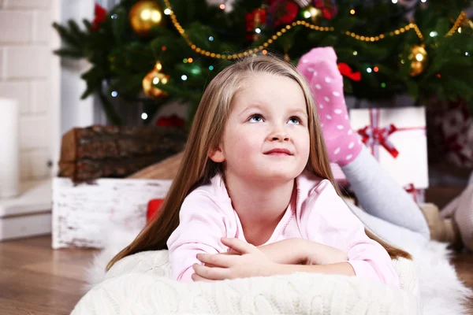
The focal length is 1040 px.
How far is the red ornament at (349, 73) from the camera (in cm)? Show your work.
Edge pixels: (337, 65), (361, 79)
Physical span ≈ 5.0 cm
Apparent span = √((361 − 337)² + (79 − 65)²) = 28 px
Depth = focal length × physical span ÷ apparent span = 1040 × 5.0 ÷ 28 = 185.7 cm
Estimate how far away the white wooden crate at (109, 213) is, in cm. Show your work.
Edge pixels: (51, 186), (170, 186)
Physical span ≈ 22.5 cm
Apparent span = 170 − 51 = 119 px
Depth = focal length × physical span ÷ apparent span = 1040 × 22.5 ÷ 119 = 196.6 cm
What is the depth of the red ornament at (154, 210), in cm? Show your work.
Edge pixels: (160, 198), (147, 222)
Physical span ≈ 5.0 cm
Apparent span = √((160 − 147)² + (222 − 198)²) = 27 px
Depth = focal length × physical span ÷ apparent span = 1040 × 5.0 ÷ 27 = 192.6 cm
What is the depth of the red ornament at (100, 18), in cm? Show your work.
Edge pixels: (97, 3), (94, 30)
Physical span ≈ 5.9 cm
Apparent span = √((97 − 94)² + (30 − 3)²) = 27 px
Depth = focal length × physical span ÷ apparent span = 1040 × 5.9 ÷ 27 = 227.3 cm
